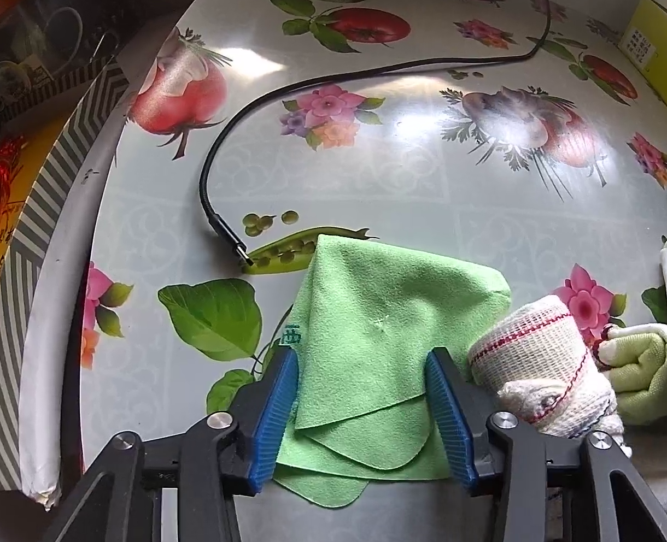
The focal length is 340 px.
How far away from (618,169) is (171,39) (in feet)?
0.974

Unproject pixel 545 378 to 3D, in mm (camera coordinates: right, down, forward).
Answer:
(62, 32, 82)

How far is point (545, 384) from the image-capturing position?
0.264 feet

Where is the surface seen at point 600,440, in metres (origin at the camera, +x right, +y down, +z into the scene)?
(0.066, 0.043, 0.056)

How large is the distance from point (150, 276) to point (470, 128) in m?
0.187

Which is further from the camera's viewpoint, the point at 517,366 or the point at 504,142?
the point at 504,142

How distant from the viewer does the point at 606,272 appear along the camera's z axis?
0.132 m

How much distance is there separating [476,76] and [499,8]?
0.177 meters

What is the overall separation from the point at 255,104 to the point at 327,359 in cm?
15.2

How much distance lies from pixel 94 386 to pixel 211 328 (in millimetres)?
70

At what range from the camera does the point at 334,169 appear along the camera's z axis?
0.161 meters

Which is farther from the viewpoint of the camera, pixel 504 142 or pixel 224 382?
pixel 504 142

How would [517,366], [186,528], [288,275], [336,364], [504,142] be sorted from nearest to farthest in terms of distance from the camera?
1. [186,528]
2. [517,366]
3. [336,364]
4. [288,275]
5. [504,142]

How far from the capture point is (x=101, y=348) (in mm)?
128

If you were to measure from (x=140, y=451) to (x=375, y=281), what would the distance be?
0.102 metres

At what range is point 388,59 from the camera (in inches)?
7.78

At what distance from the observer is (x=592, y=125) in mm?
173

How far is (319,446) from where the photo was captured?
0.378ft

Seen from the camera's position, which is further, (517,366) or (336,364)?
(336,364)

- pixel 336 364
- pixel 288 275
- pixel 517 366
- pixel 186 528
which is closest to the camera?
pixel 186 528

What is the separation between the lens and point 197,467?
61mm

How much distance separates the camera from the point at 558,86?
0.623 ft

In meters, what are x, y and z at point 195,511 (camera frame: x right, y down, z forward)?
(-0.028, 0.047, 0.050)
